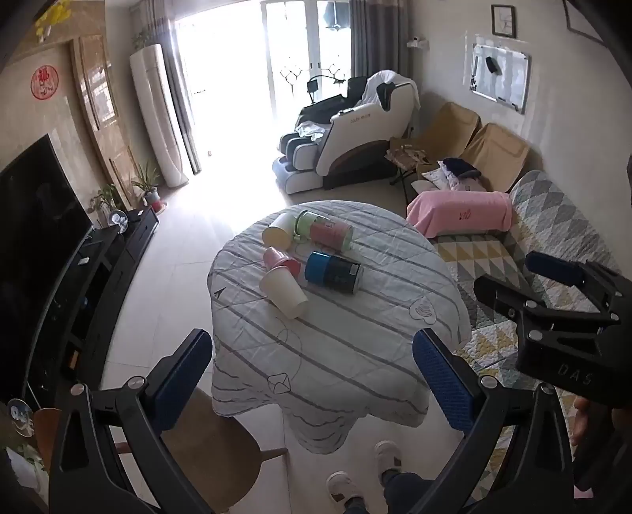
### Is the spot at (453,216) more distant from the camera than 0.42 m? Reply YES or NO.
YES

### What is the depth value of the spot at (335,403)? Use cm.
36.2

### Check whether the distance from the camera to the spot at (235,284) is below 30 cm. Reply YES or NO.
NO

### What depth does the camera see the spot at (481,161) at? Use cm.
127.7

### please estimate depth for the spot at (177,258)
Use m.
1.621

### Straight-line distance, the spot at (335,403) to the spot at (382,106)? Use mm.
2065

